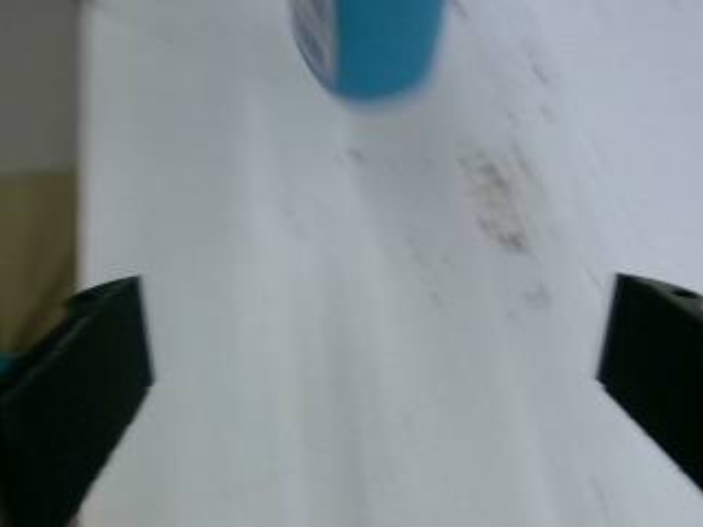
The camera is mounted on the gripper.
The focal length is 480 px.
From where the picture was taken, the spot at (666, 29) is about 34 cm away.
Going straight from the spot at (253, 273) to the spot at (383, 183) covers 9 cm.
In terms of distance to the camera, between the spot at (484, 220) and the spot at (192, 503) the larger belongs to the spot at (484, 220).
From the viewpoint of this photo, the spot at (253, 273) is 26 cm away.
